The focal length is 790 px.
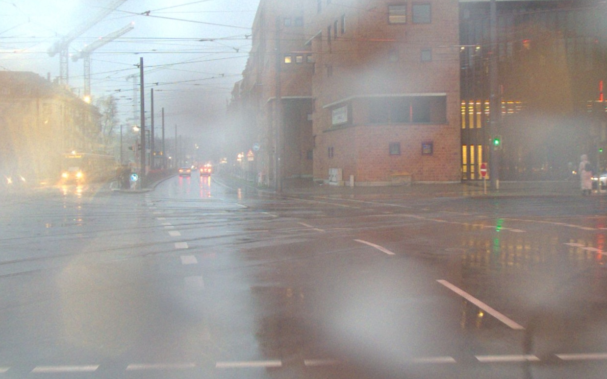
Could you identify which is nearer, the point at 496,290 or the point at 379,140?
the point at 496,290

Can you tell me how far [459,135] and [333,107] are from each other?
1433 centimetres

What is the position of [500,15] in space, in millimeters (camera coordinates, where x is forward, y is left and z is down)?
(56486, -14330, -12044)

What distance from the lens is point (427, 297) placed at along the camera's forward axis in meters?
9.28

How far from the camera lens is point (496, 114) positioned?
4999 centimetres

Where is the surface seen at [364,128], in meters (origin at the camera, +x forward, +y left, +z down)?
(58.87, -4.52, -4.38)

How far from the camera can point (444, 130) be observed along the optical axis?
58170mm

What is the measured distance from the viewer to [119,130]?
49.9 metres

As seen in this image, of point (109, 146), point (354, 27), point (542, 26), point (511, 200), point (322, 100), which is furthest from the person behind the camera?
point (322, 100)

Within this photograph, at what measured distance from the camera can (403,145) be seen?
192 ft

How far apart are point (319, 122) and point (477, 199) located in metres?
42.0

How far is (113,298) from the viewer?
9.55 meters

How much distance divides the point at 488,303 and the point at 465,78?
50951mm

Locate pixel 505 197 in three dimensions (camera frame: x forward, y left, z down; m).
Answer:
(33.57, -8.67, 0.33)

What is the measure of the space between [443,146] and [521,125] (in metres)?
5.80

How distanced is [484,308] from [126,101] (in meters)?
43.9

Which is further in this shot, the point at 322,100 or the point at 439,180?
the point at 322,100

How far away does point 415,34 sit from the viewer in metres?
58.2

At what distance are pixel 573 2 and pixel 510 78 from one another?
7828mm

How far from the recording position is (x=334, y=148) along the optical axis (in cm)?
6692

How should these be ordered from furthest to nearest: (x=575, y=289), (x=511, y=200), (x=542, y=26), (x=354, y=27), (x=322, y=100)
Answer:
(x=322, y=100)
(x=354, y=27)
(x=542, y=26)
(x=511, y=200)
(x=575, y=289)

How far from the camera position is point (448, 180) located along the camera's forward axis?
58.3 m

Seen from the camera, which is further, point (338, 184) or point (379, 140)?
point (338, 184)
